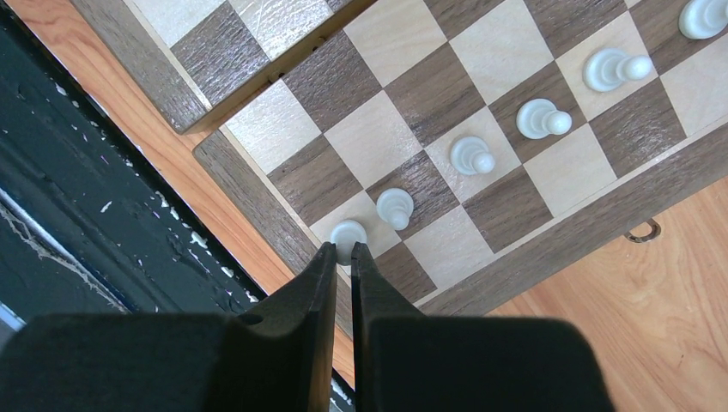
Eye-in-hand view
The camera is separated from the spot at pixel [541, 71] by 14 centimeters.
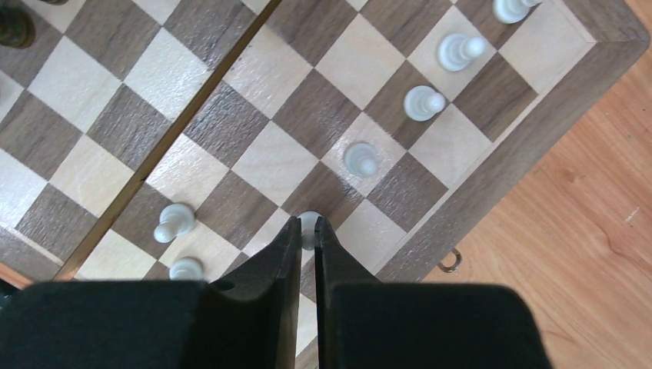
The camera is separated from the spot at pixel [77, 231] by 16 centimeters.
